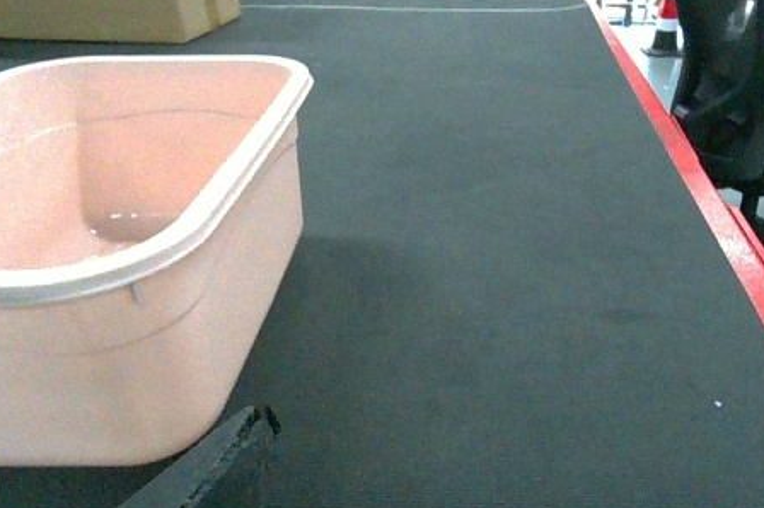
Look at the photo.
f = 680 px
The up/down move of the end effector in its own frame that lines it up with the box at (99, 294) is 2.9 inches down.
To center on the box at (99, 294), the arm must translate left.
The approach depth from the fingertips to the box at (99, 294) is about 6.0 inches.
